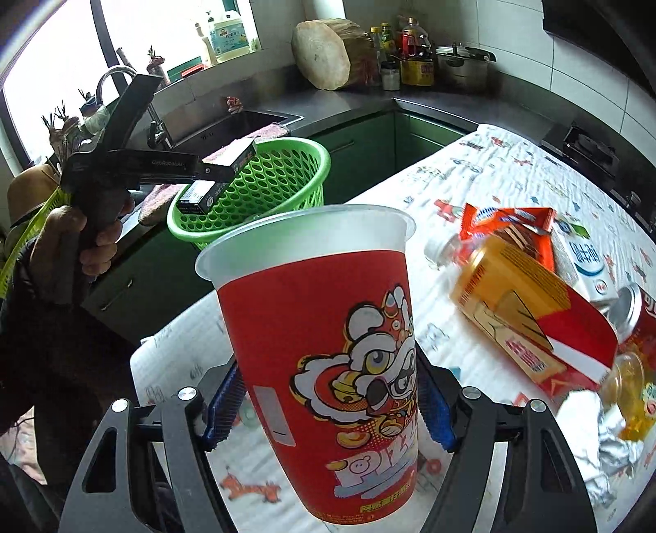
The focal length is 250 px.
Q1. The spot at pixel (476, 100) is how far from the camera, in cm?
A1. 57.6 centimeters

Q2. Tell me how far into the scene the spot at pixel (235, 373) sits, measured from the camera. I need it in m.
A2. 0.091 meters

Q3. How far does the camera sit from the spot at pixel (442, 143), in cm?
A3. 58.0 centimeters

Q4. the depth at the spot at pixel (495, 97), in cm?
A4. 61.9 centimeters

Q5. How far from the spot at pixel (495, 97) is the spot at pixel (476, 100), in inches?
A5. 7.6 inches

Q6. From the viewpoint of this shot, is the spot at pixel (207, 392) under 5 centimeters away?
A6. no

